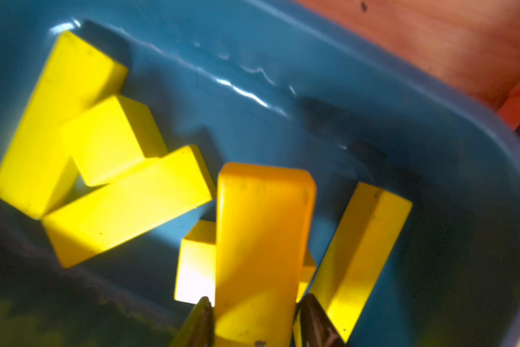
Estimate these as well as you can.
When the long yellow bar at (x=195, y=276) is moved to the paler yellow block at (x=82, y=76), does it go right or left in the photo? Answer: left
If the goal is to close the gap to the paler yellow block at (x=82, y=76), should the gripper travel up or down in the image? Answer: up
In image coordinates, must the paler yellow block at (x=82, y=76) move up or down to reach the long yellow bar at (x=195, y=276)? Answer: down
